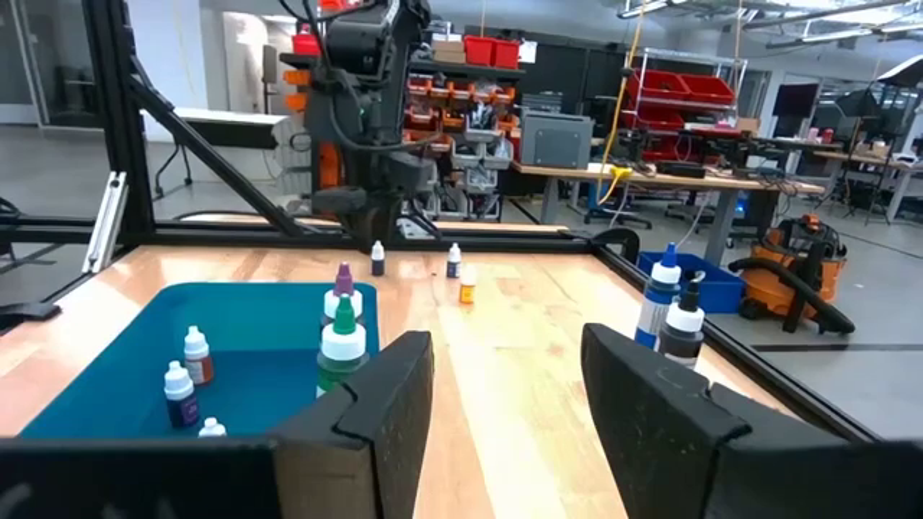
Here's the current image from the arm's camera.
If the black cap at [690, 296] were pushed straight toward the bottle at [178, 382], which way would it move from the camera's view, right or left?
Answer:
left
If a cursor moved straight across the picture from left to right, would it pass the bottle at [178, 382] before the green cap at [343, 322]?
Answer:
yes
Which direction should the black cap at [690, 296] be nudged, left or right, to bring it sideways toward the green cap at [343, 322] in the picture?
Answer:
left
